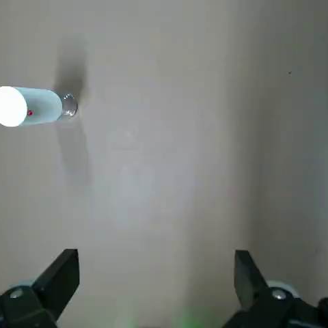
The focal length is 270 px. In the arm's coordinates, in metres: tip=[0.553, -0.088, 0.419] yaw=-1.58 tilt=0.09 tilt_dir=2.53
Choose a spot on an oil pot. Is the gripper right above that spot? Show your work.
Oil pot: pixel (24, 105)
Where the gripper would land: (182, 151)
Error right in the picture: about -0.226 m
Error up in the picture: about 0.094 m
Picture right, in the arm's axes = (cos(yaw), sin(yaw)) = (cos(-1.58), sin(-1.58)) = (-0.009, -1.000)
Picture up, in the arm's axes = (-sin(yaw), cos(yaw)) = (1.000, -0.009)
Move = error right * picture right + error up * picture up = -0.226 * (-0.009, -1.000) + 0.094 * (1.000, -0.009) = (0.096, 0.225) m
New position = tip + move = (0.553, -0.088) + (0.096, 0.225) = (0.649, 0.137) m
Distance to move = sqrt(0.096^2 + 0.225^2) = 0.245 m
Lined up (within 0.02 m)? 0.245 >= 0.02, so no
